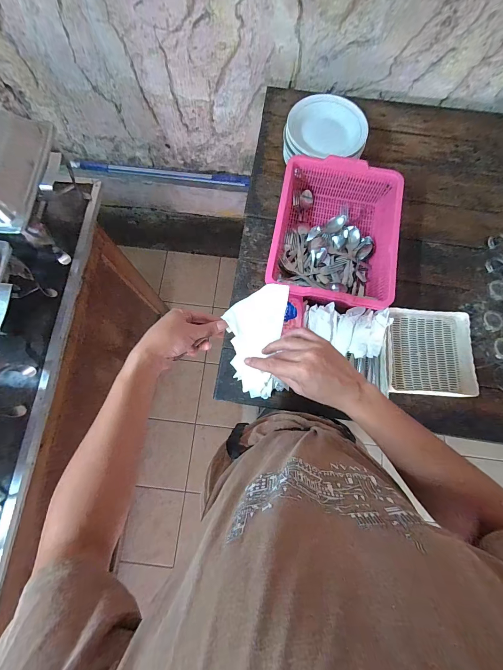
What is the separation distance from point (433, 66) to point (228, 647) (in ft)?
4.562

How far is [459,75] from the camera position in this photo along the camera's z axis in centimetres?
91.9

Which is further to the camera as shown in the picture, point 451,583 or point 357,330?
point 357,330

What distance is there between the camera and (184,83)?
1.076 meters

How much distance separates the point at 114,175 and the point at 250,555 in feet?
5.726

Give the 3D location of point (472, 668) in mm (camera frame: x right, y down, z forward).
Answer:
(112, 170, 147)

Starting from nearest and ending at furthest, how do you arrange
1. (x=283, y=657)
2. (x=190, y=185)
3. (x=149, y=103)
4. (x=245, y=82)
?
1. (x=283, y=657)
2. (x=245, y=82)
3. (x=149, y=103)
4. (x=190, y=185)

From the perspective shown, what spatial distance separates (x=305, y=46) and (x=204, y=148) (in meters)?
0.586

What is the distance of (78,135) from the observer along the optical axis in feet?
4.515

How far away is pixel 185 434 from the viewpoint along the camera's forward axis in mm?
1377

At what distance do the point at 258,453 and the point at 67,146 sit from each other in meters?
1.729

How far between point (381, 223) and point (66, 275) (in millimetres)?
830

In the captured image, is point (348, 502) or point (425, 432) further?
point (425, 432)

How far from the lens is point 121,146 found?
1.405m

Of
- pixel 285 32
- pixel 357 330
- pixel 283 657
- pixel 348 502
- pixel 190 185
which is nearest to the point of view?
pixel 283 657

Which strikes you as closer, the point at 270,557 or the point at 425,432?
the point at 270,557

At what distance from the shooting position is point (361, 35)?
864 mm

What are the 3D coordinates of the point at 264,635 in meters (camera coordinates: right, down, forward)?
(0.007, 0.169, 0.164)

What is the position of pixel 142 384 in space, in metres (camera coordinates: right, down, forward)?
(-0.150, 0.068, 0.399)

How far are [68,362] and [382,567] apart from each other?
30.47 inches

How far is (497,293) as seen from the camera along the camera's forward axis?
0.731 metres

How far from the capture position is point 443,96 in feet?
3.230

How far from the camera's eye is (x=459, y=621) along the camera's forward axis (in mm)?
167
